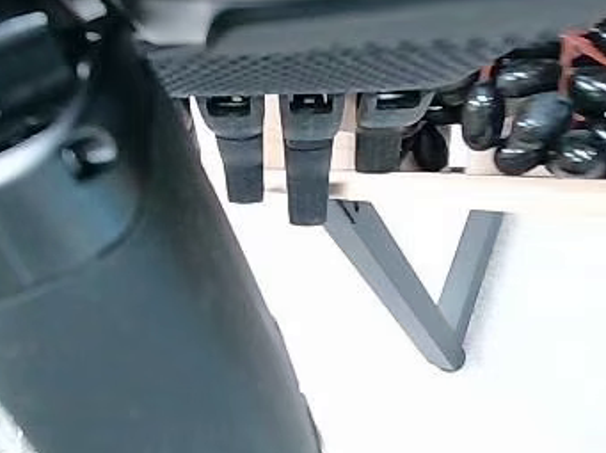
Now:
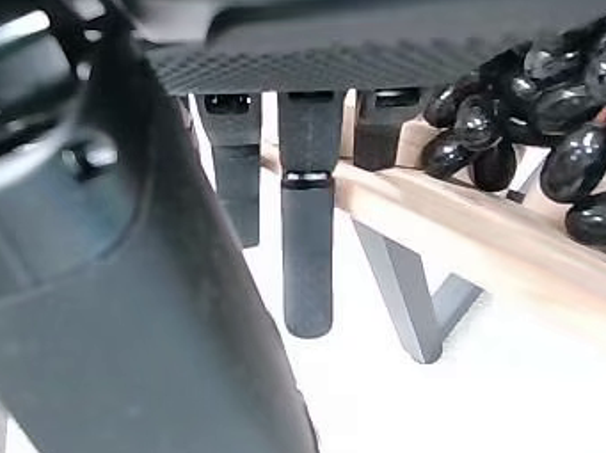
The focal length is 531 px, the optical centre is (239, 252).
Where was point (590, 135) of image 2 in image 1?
[486, 89]
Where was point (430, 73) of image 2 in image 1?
on the gripper
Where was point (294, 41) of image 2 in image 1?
on the gripper
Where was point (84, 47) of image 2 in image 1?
on the gripper
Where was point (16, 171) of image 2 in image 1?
on the gripper
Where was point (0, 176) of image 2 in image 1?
on the gripper
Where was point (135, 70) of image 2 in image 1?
on the gripper
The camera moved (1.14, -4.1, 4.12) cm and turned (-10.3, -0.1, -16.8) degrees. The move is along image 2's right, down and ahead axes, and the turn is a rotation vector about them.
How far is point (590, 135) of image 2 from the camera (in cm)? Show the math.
Match in image 1: (486, 89)
Lens distortion: small
Without the rotation = (486, 89) rotated by (10.3, 0.1, 16.8) degrees = (556, 65)
Shift in y = 65 - 135 = -70 px
Pixels from centre = 65 - 252 = -187 px
Depth = (focal length * move down - pixels from centre * move ahead) / shift = (531 * (-4.1) - (-187) * 4.12) / (-70) = (-2177.1 - (-770.44)) / (-70) = -1406.66 / (-70) = 20.1 cm
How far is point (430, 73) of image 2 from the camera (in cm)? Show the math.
Match in image 1: it moves with the camera, so can't triangulate
Depth: about 7.3 cm
